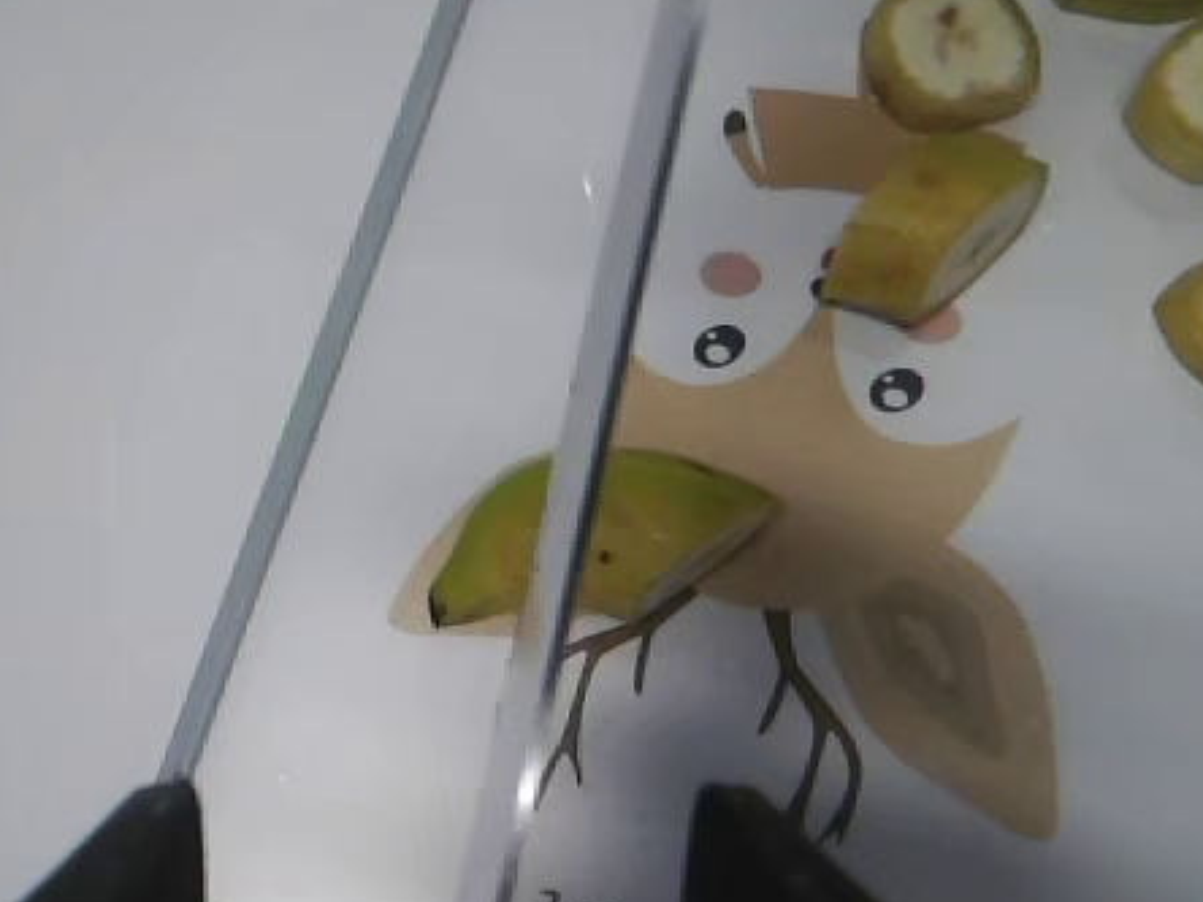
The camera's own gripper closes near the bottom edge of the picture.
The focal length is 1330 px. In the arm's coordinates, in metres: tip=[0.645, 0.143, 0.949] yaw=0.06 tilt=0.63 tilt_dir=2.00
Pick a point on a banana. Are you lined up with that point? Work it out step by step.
Banana: at (946, 41)
Spot straight below the gripper: (629, 862)
Error right in the image ≈ 0.071 m
Error up in the image ≈ 0.167 m
Image right, in the arm's axes = (cos(yaw), sin(yaw)) = (cos(0.06), sin(0.06)) = (0.998, 0.060)
Image up, in the arm's axes = (-sin(yaw), cos(yaw)) = (-0.060, 0.998)
Move = error right · image right + error up · image up = 0.071 · (0.998, 0.060) + 0.167 · (-0.060, 0.998) = (0.061, 0.171) m
Target = tip + move = (0.645, 0.143) + (0.061, 0.171) = (0.706, 0.314) m
Distance to move = √(0.061² + 0.171²) = 0.182 m
Lined up (within 0.02 m)? 0.182 ≥ 0.02, so no
